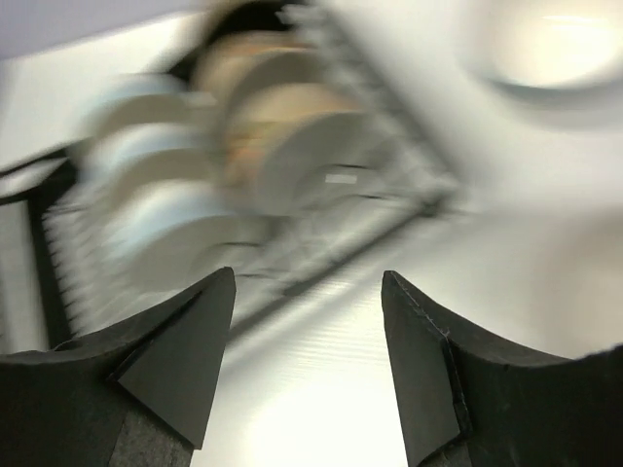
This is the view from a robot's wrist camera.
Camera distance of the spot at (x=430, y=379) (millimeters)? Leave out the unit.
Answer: 80
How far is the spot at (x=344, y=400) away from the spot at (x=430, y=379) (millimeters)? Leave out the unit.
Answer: 259
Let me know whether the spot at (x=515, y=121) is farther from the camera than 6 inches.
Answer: yes
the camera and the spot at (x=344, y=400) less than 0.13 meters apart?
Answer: no
